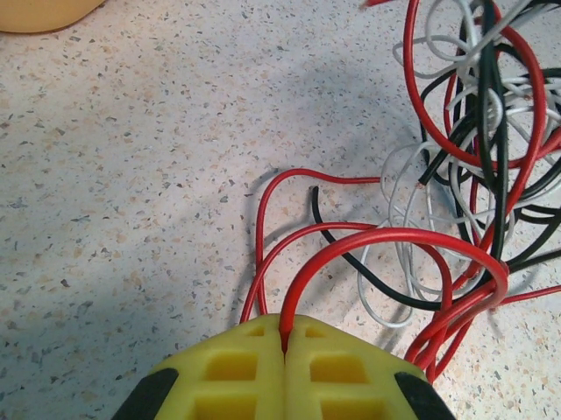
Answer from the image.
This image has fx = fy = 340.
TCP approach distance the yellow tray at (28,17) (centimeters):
10
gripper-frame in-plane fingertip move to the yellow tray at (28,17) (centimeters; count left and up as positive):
[11, 8]
